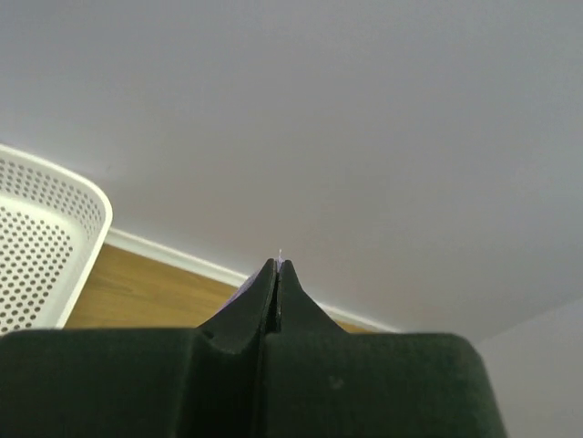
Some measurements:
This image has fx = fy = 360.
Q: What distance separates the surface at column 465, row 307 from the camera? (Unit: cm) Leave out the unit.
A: 83.5
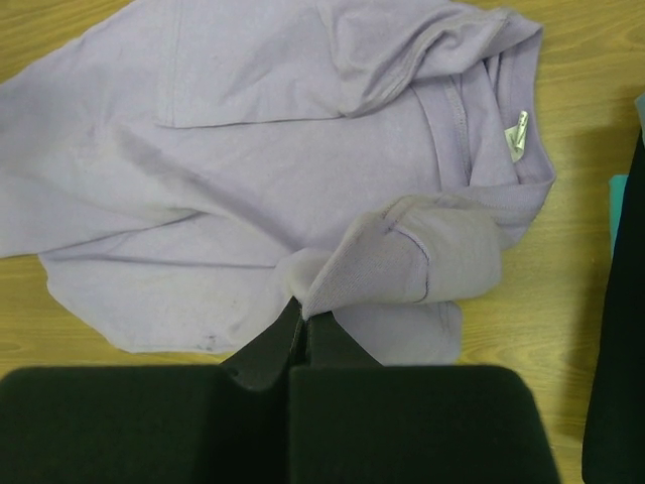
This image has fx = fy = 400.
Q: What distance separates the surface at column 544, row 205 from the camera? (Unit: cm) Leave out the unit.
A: 27.7
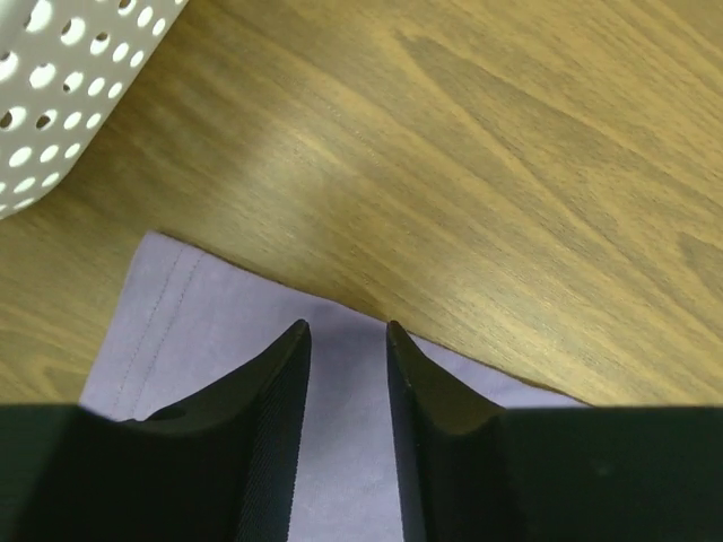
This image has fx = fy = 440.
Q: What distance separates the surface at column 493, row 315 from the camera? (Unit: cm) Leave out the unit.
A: 16.0
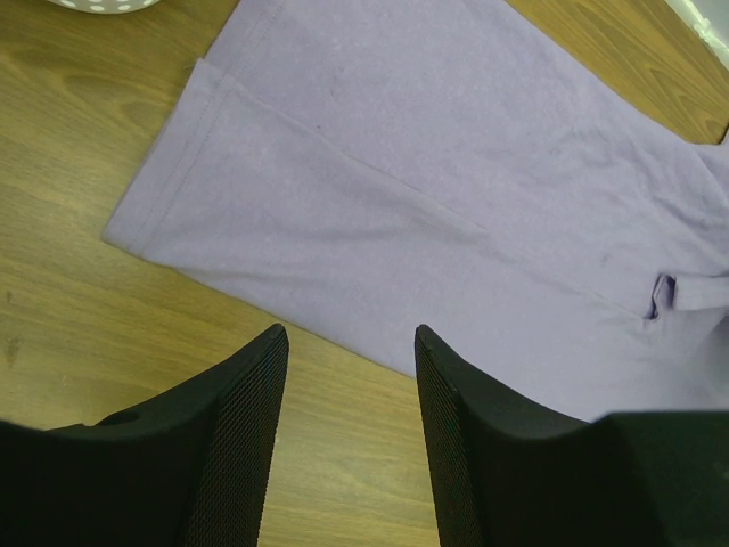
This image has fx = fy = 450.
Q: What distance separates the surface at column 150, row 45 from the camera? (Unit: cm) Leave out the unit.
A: 22.9
